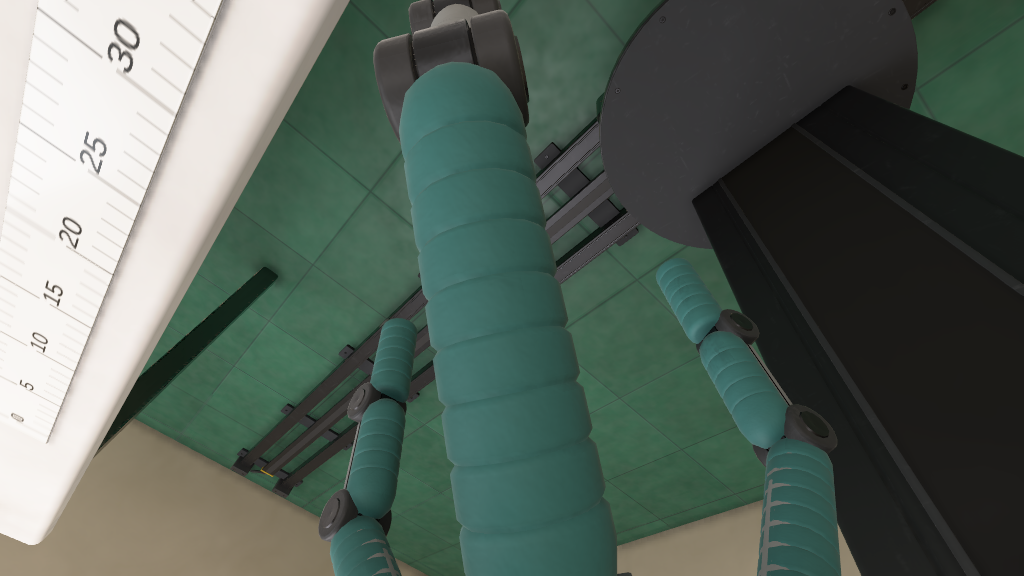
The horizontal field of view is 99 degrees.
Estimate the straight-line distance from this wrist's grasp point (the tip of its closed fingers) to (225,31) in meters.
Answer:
0.202

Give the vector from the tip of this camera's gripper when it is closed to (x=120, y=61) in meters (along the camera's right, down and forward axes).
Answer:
(-0.223, -0.106, 0.074)

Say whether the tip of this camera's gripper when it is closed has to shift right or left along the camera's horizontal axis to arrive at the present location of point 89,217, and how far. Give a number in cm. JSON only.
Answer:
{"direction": "left", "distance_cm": 30.6}

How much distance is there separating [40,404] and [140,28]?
1.555ft

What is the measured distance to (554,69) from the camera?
893mm

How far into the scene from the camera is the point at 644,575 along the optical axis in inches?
68.74

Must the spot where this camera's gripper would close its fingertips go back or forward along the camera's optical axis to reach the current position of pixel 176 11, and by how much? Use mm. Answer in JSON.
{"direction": "forward", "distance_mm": 55}

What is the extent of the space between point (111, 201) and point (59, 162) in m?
0.035

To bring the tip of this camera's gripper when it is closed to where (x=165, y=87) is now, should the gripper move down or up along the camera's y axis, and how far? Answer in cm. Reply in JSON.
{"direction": "up", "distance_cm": 9.4}

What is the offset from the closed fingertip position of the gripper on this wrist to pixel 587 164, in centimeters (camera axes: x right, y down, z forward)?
(16.8, -25.6, 81.8)

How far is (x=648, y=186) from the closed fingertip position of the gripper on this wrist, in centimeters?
63.5

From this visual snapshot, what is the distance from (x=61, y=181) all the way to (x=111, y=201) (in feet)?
0.111

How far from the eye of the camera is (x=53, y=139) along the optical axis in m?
0.285

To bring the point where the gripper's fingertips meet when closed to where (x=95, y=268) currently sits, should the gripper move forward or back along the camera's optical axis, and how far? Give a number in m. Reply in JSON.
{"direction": "forward", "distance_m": 0.172}

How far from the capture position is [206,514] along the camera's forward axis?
1883 millimetres

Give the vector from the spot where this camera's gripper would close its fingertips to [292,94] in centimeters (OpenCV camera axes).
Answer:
(-13.7, -9.8, 9.7)

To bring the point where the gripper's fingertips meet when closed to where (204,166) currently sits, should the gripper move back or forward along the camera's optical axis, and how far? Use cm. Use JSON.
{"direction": "forward", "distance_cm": 11.0}

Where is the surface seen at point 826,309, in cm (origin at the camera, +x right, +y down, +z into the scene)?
(29.9, 2.0, 42.0)

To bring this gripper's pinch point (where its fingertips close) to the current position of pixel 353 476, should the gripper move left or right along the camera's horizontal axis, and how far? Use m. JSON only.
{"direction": "left", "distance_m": 0.053}

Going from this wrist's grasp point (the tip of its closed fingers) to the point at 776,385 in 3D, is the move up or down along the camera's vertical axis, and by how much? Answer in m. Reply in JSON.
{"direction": "down", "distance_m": 0.053}
